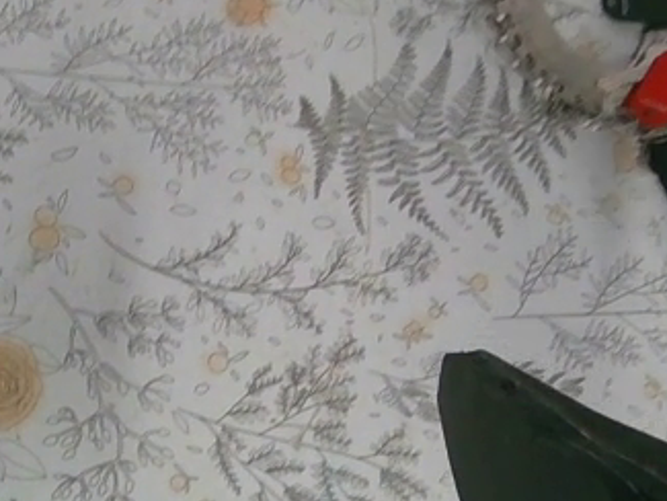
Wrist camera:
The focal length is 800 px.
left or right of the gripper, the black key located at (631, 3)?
Right
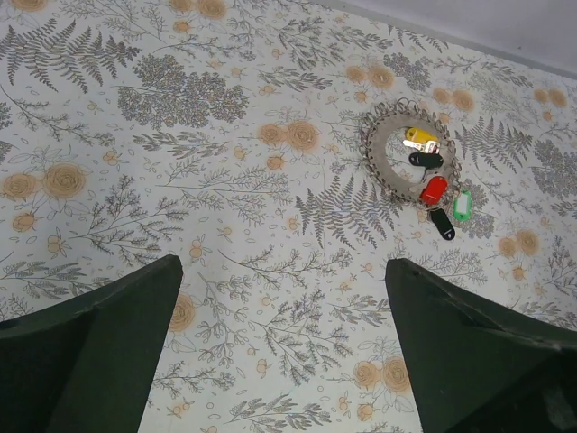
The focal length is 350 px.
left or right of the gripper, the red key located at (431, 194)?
Right
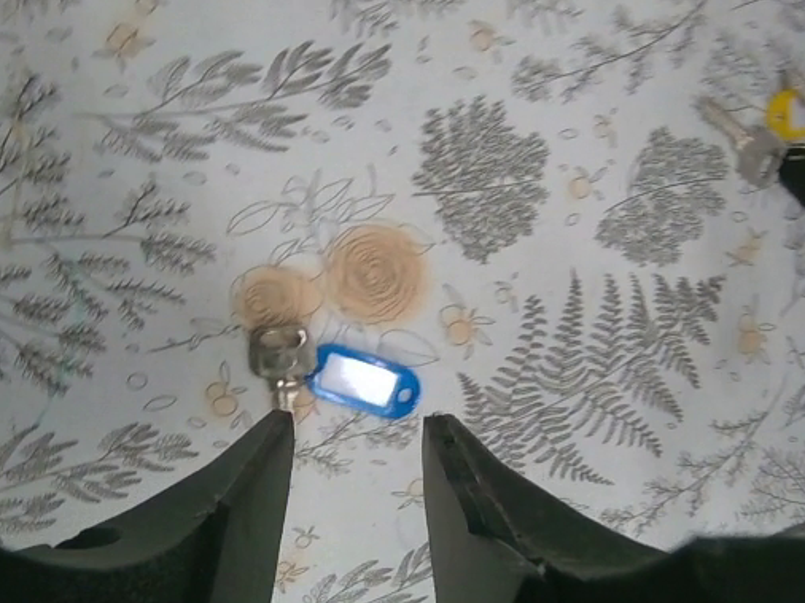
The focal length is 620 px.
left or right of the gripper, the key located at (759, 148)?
Right
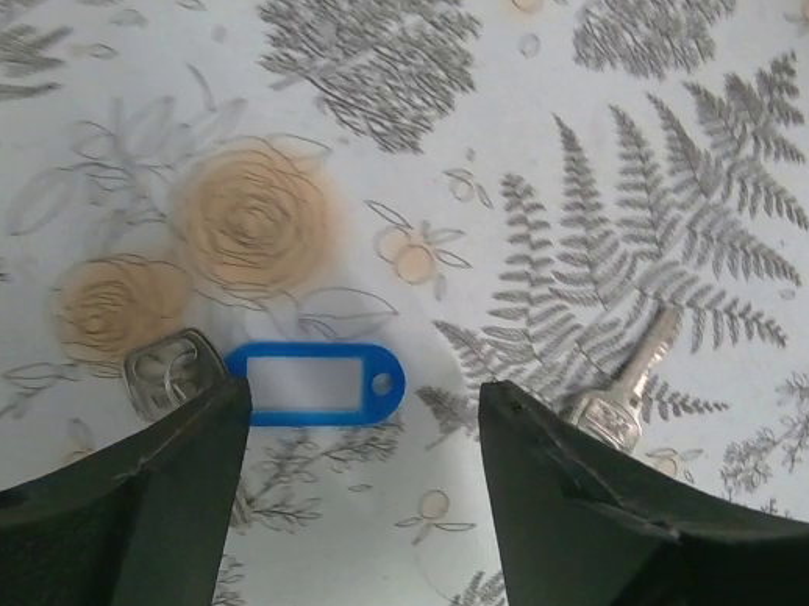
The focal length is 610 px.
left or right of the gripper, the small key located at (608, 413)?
Right
